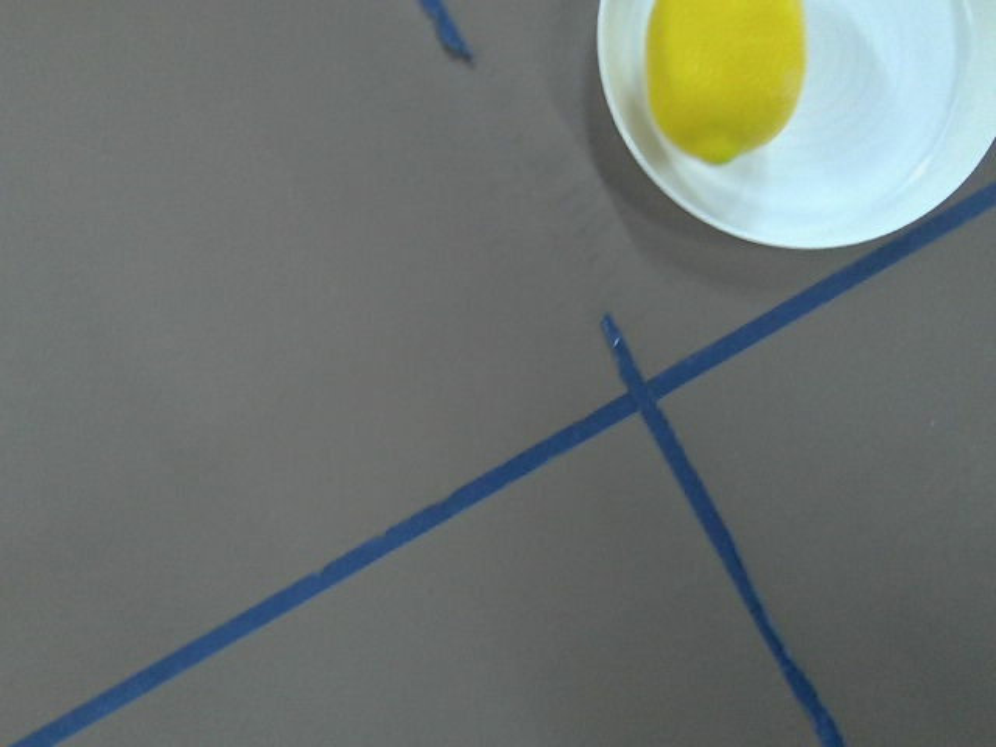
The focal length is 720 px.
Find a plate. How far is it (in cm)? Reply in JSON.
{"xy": [890, 128], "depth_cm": 32.7}
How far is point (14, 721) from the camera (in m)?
0.33
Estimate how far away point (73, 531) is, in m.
0.33
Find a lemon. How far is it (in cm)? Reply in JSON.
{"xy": [724, 58], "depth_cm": 28.8}
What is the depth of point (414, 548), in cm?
32.9
